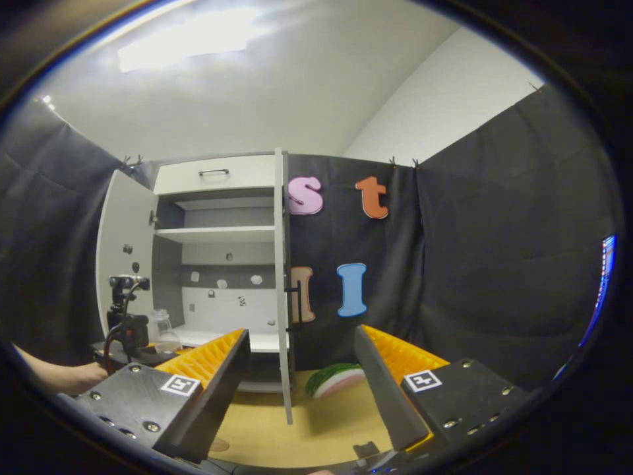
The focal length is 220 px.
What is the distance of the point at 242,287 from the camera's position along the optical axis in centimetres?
85.8

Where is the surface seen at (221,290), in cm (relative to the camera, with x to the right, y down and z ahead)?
(-41.5, 26.6, 83.7)

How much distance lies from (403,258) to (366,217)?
324 mm

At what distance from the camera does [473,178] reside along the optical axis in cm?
81.1

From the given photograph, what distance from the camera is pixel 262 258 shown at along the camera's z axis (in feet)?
2.930

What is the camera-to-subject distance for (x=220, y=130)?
2.140 metres

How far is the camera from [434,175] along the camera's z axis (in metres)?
1.091

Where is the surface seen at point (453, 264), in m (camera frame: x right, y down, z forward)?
(0.707, 0.151, 0.908)

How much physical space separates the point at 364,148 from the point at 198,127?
81.44 inches

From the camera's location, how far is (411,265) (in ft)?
3.621

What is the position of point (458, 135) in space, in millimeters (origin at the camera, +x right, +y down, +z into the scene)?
(934, -744, 982)

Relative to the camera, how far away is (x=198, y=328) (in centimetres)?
75.6

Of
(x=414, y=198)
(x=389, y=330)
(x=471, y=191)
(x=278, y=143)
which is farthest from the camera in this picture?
(x=278, y=143)

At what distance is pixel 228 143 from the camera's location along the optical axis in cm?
244.7

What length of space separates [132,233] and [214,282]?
45.8cm

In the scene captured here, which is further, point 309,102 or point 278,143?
point 278,143

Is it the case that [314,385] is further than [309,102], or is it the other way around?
[309,102]

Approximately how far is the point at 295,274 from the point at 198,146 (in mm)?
2598

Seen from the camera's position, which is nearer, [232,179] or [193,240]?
[232,179]

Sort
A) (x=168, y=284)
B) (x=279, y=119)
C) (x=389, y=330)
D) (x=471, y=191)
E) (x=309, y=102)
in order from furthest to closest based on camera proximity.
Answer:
(x=279, y=119) > (x=309, y=102) > (x=389, y=330) > (x=471, y=191) > (x=168, y=284)

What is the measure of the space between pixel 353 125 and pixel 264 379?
2962 mm

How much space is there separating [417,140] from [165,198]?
1738mm

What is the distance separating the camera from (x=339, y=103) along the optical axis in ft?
6.361
